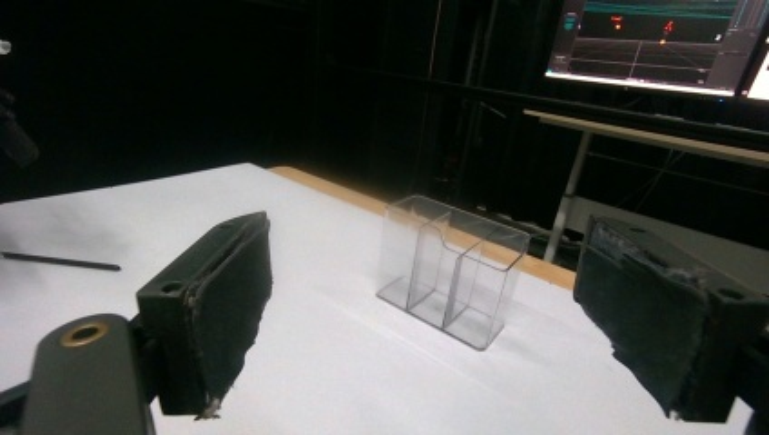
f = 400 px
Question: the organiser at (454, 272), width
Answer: 129 millimeters

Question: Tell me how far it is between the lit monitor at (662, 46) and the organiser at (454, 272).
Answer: 1475 millimeters

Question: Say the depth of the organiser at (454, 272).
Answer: 345 millimeters

